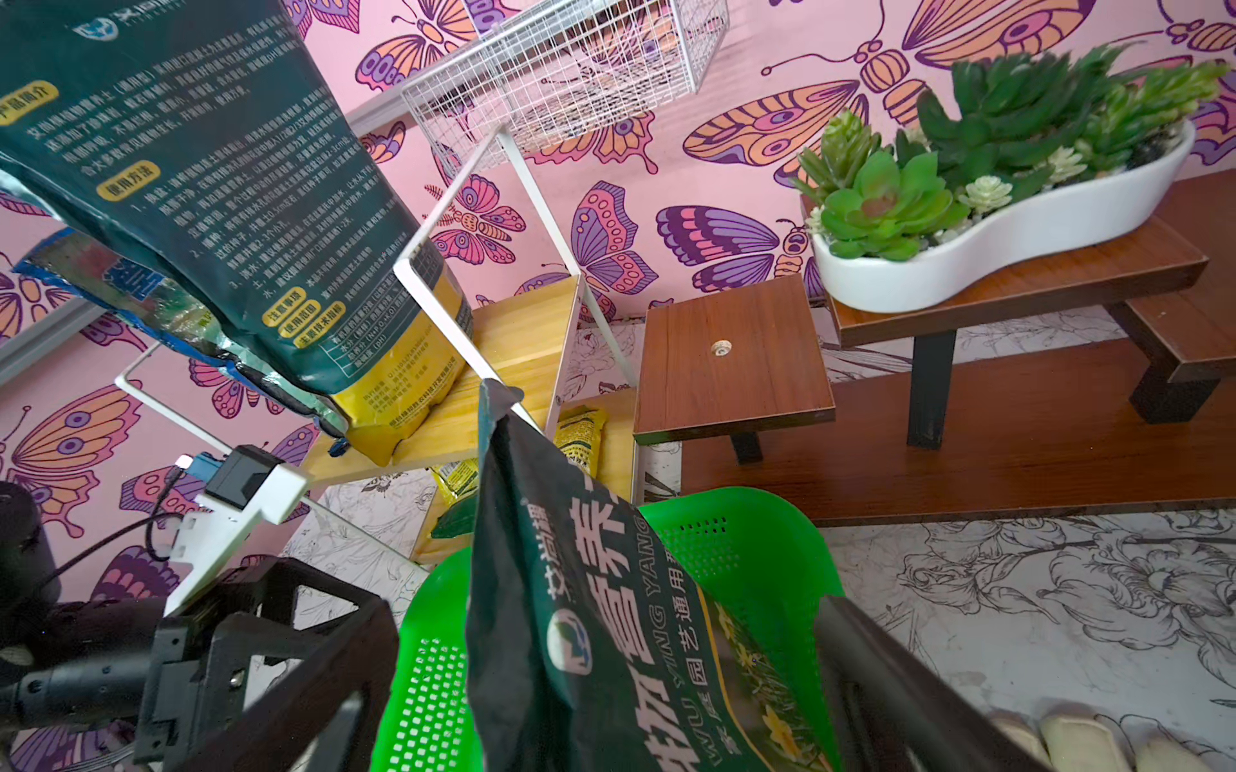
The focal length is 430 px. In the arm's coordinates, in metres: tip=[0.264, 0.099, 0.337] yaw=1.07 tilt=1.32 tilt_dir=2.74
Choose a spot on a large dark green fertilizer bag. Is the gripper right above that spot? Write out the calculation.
Large dark green fertilizer bag: at (615, 671)
Spot straight below the gripper: (721, 744)
Gap right in the picture ~ -0.023 m
Gap up in the picture ~ 0.010 m
Picture right, in the arm's axes = (cos(yaw), sin(yaw)) = (cos(1.07), sin(1.07)) = (0.480, 0.877)
Picture up, in the arm's axes = (-sin(yaw), cos(yaw)) = (-0.877, 0.480)
Move = gap right * picture right + gap up * picture up = -0.023 * (0.480, 0.877) + 0.010 * (-0.877, 0.480) = (-0.020, -0.015) m
Goal = tip + move = (0.264, 0.099) + (-0.020, -0.015) = (0.244, 0.084) m
Length of the move = sqrt((-0.020)**2 + (-0.015)**2) = 0.025 m
Lined up (within 0.02 m)? 0.025 >= 0.02, so no
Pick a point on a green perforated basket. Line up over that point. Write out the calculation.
Green perforated basket: at (744, 542)
Spot straight below the gripper: (721, 744)
Gap right in the picture ~ 0.016 m
Gap up in the picture ~ 0.152 m
Picture right, in the arm's axes = (cos(yaw), sin(yaw)) = (cos(1.07), sin(1.07)) = (0.480, 0.877)
Picture up, in the arm's axes = (-sin(yaw), cos(yaw)) = (-0.877, 0.480)
Move = gap right * picture right + gap up * picture up = 0.016 * (0.480, 0.877) + 0.152 * (-0.877, 0.480) = (-0.126, 0.087) m
Goal = tip + move = (0.264, 0.099) + (-0.126, 0.087) = (0.138, 0.186) m
Length of the move = sqrt((-0.126)**2 + 0.087**2) = 0.153 m
Lined up before the move (within 0.02 m)? 0.153 >= 0.02, so no
